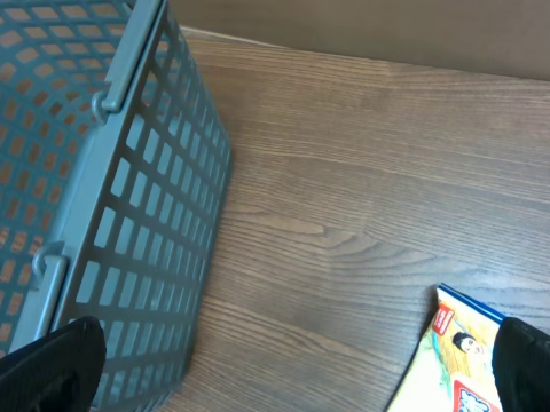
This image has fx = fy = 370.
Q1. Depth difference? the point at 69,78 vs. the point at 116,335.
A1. Just about 201 millimeters.

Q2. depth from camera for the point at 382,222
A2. Close to 442 millimeters.

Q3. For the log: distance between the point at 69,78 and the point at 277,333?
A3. About 405 millimeters apart.

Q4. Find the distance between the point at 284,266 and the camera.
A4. Roughly 453 millimeters from the viewpoint.

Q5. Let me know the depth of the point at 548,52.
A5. Depth: 418 millimeters.

